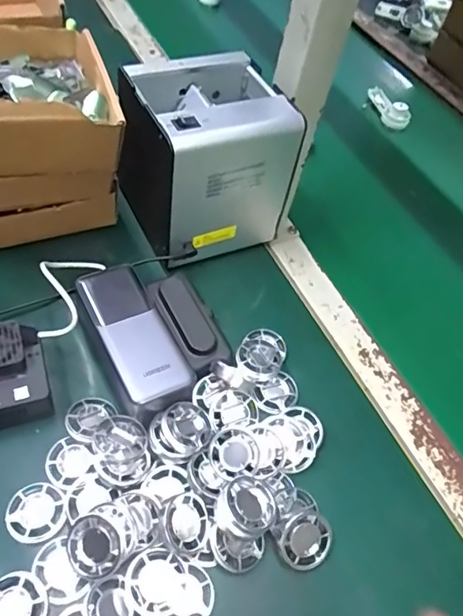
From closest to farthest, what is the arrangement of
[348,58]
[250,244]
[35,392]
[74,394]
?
[35,392], [74,394], [250,244], [348,58]

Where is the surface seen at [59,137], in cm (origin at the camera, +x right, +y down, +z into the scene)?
(-13.6, -13.4, 39.3)

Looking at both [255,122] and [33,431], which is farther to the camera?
[255,122]

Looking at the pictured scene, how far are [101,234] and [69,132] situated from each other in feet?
0.453

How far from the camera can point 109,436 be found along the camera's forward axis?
0.363m

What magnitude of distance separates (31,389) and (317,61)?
13.96 inches

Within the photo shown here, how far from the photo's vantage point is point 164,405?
38.0 centimetres

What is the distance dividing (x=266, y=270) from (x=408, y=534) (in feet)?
0.879

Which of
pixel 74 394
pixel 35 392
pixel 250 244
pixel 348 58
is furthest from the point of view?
pixel 348 58

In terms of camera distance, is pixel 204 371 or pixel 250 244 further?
pixel 250 244

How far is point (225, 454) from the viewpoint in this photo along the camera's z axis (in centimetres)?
37.1

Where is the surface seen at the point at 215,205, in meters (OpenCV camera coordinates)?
(-0.015, -0.092, 0.455)

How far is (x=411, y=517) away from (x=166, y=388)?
216 mm

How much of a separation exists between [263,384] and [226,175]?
183mm

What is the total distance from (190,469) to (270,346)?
0.431 feet

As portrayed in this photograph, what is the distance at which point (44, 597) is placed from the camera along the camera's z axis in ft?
0.993

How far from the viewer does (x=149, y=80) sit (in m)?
0.444

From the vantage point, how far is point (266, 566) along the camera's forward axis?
1.156 ft

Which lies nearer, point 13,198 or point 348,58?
point 13,198

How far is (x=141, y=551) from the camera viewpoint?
0.329 meters

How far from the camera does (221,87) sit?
19.05 inches

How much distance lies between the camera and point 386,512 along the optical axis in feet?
1.283

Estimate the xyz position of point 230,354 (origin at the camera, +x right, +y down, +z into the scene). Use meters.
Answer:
(-0.001, 0.041, 0.437)
